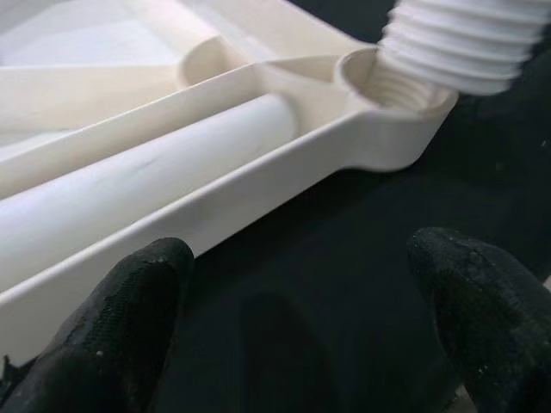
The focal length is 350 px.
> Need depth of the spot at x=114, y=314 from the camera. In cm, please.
6.4
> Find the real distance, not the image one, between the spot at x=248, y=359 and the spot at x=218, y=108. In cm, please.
9.7
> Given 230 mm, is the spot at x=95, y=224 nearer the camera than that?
yes
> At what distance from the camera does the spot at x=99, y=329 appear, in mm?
60
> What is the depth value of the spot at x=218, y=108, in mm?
146
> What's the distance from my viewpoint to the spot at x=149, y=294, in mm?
73
